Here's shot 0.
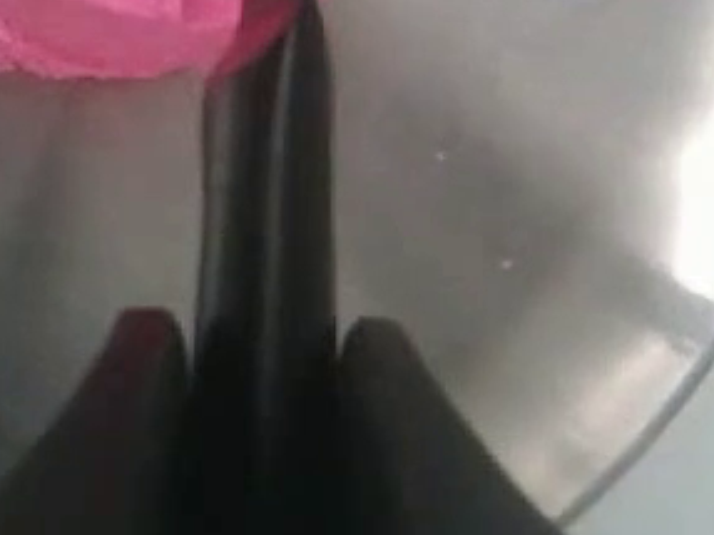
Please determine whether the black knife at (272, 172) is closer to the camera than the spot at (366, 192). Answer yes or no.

Yes

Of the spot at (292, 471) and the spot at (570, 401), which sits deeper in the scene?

spot at (570, 401)

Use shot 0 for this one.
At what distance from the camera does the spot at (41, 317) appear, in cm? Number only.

18.8

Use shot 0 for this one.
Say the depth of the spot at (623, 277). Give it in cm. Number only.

22.7

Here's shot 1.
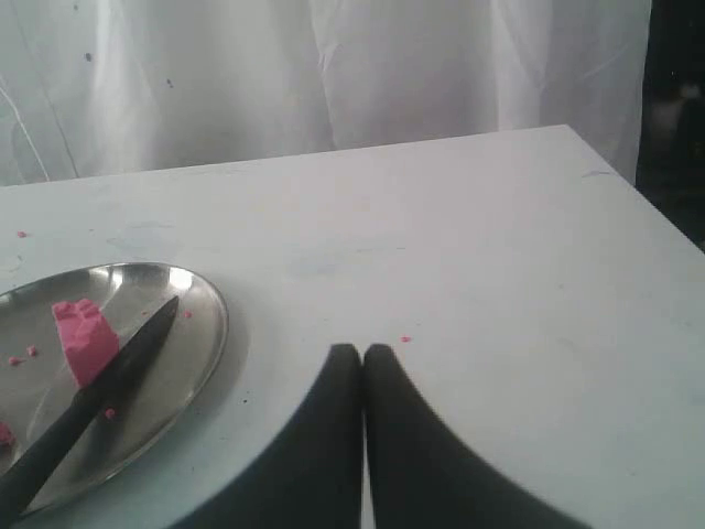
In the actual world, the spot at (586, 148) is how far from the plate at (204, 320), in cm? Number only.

50.8

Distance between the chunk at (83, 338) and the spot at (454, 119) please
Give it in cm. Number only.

57.6

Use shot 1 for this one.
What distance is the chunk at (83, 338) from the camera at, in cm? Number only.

38.2

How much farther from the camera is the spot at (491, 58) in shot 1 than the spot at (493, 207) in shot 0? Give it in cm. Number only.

51.9

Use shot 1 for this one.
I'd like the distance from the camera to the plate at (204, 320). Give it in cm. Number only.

42.9

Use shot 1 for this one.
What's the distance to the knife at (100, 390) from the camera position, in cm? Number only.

36.5

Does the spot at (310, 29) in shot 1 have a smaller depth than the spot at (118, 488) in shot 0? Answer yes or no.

No

